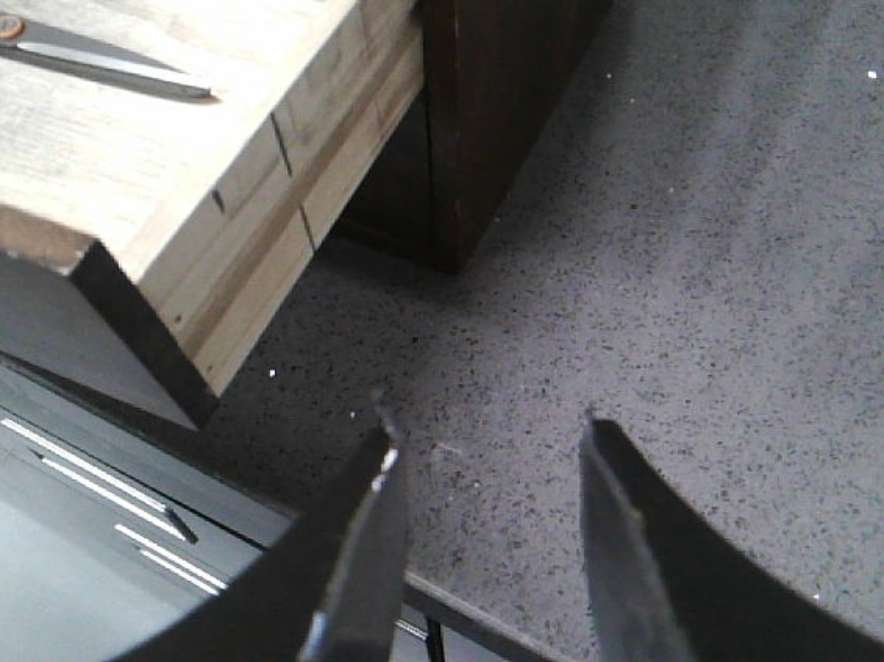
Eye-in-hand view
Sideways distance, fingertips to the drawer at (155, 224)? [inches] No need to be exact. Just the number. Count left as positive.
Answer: 3
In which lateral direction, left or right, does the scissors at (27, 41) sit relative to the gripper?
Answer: left
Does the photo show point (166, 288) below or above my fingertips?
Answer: above
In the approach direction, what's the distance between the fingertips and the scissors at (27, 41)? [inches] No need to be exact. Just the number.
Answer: 7
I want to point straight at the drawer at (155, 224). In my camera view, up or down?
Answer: up
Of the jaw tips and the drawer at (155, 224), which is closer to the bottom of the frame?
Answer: the jaw tips
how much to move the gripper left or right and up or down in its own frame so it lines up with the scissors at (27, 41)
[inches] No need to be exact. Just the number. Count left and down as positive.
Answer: 6, -2
